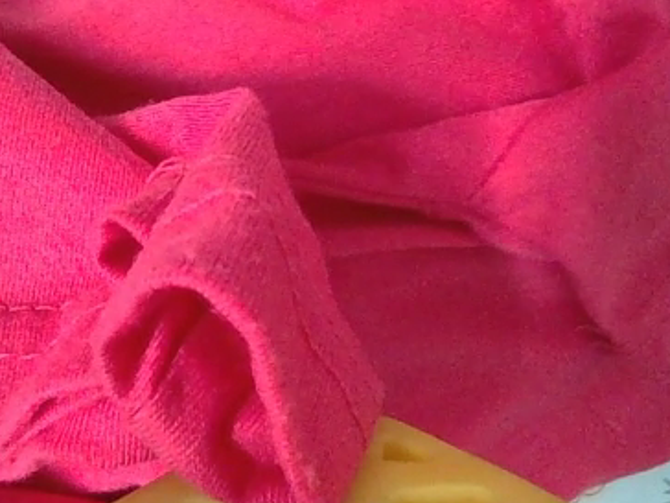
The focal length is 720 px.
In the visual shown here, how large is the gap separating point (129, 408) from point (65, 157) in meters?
0.04

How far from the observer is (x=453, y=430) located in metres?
0.16

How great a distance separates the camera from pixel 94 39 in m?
0.12

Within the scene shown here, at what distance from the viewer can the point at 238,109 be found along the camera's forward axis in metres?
0.09

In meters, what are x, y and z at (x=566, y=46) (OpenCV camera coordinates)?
(0.046, -0.041, 0.141)

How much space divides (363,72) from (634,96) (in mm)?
50

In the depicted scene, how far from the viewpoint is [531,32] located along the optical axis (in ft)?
0.46

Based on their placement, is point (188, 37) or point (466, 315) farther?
point (466, 315)

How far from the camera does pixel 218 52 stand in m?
0.12

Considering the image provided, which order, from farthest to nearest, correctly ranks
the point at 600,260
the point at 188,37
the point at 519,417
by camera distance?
the point at 519,417, the point at 600,260, the point at 188,37

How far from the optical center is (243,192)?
0.222ft

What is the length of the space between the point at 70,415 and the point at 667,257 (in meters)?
0.12

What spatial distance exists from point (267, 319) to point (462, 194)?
0.08 meters

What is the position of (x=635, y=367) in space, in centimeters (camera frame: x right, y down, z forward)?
(6.9, 2.6, 16.9)

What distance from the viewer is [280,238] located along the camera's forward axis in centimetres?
6.9

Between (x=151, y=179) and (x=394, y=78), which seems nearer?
(x=151, y=179)

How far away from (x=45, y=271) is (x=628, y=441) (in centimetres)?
14.8

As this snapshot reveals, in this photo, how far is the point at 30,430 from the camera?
8.3 cm

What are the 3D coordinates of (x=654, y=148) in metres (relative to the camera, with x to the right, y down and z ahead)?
(0.060, -0.019, 0.135)

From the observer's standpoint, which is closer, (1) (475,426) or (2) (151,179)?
(2) (151,179)

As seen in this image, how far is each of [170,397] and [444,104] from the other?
89mm

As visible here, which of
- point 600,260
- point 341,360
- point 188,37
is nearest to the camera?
point 341,360

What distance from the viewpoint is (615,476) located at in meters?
0.19
